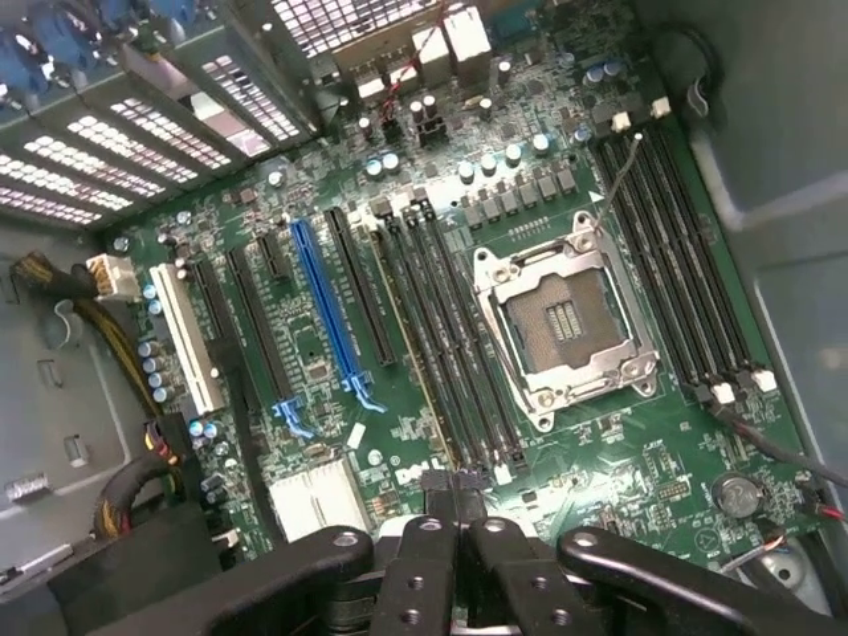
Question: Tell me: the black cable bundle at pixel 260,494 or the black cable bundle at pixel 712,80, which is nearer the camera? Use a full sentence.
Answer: In this photo, of the black cable bundle at pixel 260,494 and the black cable bundle at pixel 712,80, the one closer to the camera is the black cable bundle at pixel 712,80.

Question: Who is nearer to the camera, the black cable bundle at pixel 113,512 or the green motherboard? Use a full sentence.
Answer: Of the black cable bundle at pixel 113,512 and the green motherboard, the camera is closer to the black cable bundle.

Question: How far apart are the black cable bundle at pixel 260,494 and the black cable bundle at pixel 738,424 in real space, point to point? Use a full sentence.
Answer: The black cable bundle at pixel 260,494 and the black cable bundle at pixel 738,424 sit about 0.248 metres from each other.

